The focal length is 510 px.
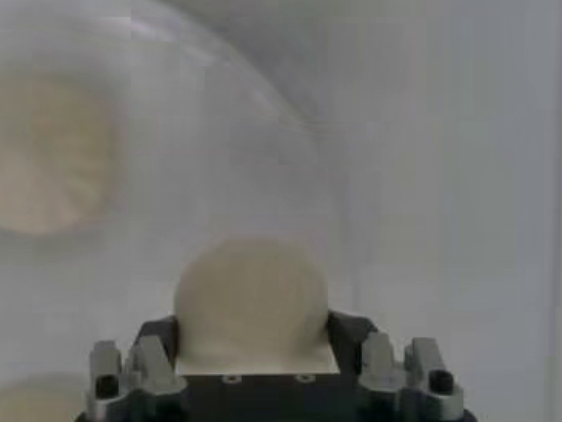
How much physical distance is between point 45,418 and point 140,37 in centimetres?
20.2

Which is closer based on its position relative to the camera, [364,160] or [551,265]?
[364,160]

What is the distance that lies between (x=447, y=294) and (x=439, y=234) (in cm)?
4.0

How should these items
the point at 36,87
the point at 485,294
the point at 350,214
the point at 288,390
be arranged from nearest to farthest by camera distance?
the point at 288,390
the point at 36,87
the point at 350,214
the point at 485,294

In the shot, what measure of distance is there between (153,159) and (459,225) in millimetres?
206

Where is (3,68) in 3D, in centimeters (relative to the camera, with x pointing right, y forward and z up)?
(-13.5, 23.5, 7.0)

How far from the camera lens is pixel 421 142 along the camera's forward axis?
0.335 meters

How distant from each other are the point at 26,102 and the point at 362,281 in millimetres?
217

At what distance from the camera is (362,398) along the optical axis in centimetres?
15.7

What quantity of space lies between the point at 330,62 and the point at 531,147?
16.1cm

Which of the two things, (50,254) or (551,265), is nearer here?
(50,254)

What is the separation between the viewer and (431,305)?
0.341 m

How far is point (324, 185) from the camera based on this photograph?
0.285 m

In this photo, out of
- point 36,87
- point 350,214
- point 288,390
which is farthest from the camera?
point 350,214

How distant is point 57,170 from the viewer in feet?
0.827

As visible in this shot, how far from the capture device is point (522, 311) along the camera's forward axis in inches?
14.54

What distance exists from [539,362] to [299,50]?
0.276 m

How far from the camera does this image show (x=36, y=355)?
0.822ft

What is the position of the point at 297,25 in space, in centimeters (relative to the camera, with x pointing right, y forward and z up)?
(0.9, 30.3, 11.0)

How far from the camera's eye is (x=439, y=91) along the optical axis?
33.9cm

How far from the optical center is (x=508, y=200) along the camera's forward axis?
36.1 centimetres

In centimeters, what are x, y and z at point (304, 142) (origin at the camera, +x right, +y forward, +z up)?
(1.2, 27.9, 3.7)

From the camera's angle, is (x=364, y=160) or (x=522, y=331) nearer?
(x=364, y=160)
